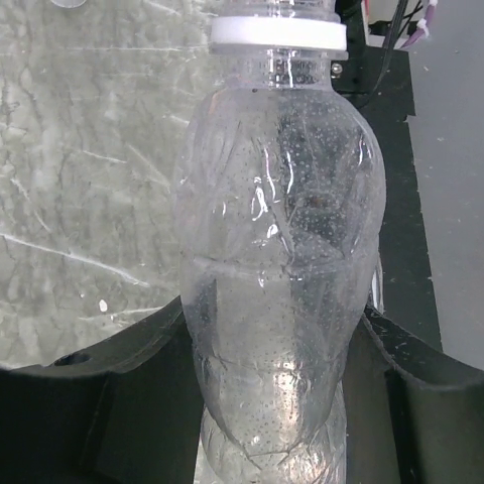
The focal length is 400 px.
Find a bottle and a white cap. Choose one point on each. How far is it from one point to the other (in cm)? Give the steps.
Bottle: at (279, 197), depth ~ 8.2 cm
White cap: at (232, 30), depth ~ 8.0 cm
Gap across the image ~ 3.5 cm
Depth gap = 8.2 - 8.0 = 0.2 cm
Distance = sqrt(gap across the image**2 + depth gap**2) = sqrt(3.5**2 + 0.2**2) = 3.5 cm
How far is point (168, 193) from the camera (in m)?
0.295
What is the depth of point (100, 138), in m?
0.292
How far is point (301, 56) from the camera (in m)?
0.083
